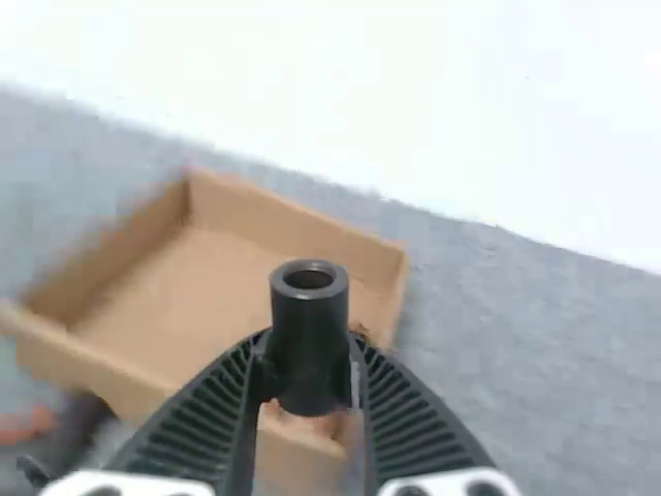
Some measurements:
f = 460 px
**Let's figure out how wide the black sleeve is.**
1.9 centimetres

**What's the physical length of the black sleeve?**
3.8 centimetres

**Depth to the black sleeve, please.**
10.4 centimetres

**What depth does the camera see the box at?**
30.4 centimetres

